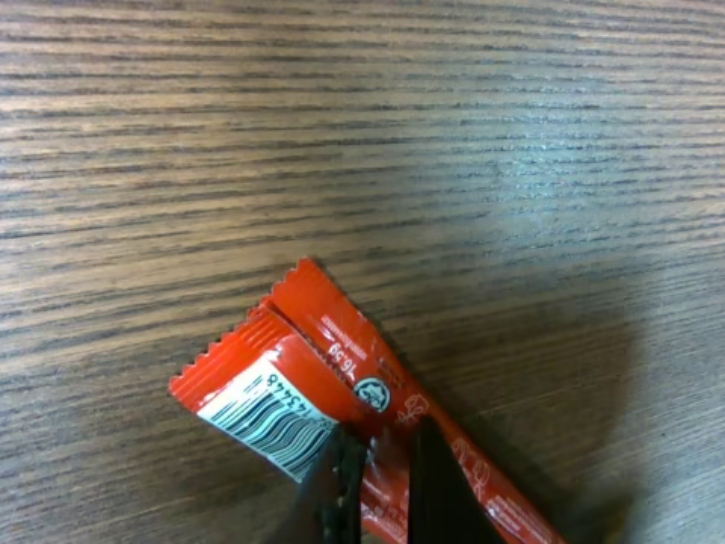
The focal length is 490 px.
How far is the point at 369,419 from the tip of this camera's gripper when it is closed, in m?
0.006

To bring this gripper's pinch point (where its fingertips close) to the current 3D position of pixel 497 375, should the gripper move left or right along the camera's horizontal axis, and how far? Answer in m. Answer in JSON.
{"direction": "right", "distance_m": 0.029}

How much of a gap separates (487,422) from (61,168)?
100 mm

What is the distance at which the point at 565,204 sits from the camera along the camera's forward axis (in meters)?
0.110

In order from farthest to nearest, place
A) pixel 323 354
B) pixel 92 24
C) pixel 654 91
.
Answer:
pixel 654 91
pixel 323 354
pixel 92 24

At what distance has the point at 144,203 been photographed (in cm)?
7.9

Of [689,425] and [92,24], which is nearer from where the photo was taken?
[92,24]

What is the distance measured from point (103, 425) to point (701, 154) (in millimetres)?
149

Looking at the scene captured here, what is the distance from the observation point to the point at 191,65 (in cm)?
7.6

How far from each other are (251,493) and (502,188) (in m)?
0.080

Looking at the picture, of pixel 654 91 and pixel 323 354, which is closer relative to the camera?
pixel 323 354

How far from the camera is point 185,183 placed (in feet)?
0.263

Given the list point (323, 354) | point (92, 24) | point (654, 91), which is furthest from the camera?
point (654, 91)

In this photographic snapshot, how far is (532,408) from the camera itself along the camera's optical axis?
0.398ft

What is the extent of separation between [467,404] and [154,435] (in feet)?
0.217

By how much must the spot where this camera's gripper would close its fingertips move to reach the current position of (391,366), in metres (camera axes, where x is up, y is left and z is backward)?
(0.015, -0.003, -0.003)

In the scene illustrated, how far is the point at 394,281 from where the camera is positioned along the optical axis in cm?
9.8

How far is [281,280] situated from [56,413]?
0.138 ft

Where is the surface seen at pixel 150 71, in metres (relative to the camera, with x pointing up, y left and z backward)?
(0.030, 0.032, -0.075)

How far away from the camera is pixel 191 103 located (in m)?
0.078

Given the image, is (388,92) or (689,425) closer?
(388,92)

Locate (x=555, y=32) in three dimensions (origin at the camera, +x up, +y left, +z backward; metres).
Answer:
(0.049, -0.040, -0.098)

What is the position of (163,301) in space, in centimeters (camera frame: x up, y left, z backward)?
(-0.5, 3.3, -8.3)

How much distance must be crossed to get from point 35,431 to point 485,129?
9.6cm

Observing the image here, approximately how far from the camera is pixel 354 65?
8.5 centimetres

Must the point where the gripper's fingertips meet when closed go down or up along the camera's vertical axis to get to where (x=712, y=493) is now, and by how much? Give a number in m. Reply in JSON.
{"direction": "down", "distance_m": 0.044}

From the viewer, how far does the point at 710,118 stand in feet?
0.398
